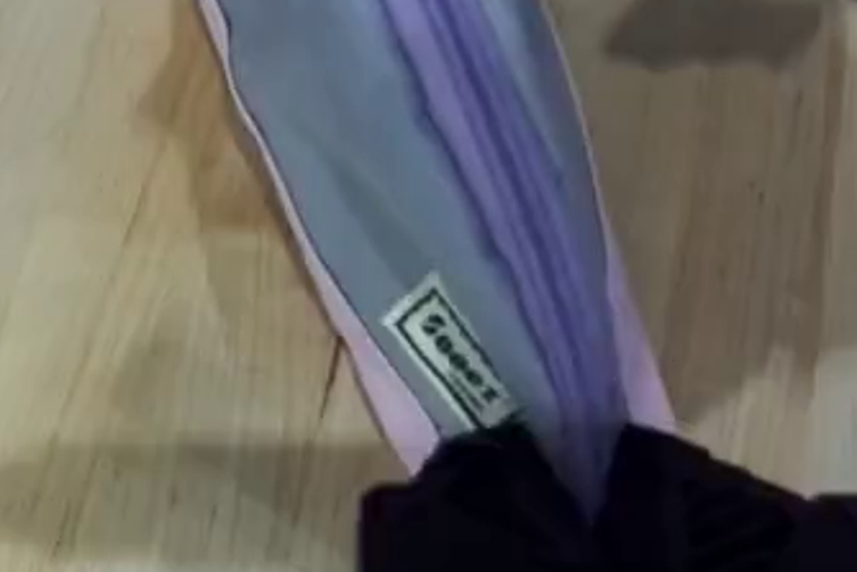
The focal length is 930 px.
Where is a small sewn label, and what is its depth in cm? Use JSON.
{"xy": [424, 319], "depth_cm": 19.1}
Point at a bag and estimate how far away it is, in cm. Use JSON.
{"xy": [383, 37], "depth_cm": 18.7}
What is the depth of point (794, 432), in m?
0.27
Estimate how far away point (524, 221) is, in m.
0.18
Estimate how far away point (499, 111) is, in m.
0.18
